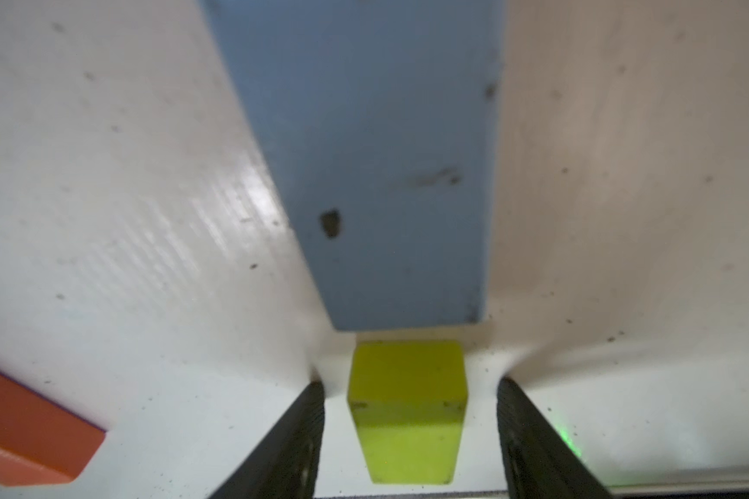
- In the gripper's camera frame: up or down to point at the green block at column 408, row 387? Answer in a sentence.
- The gripper, to aim squarely at the green block, must move in the image up.
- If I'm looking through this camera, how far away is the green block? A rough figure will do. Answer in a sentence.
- The green block lies at roughly 7 centimetres from the camera.
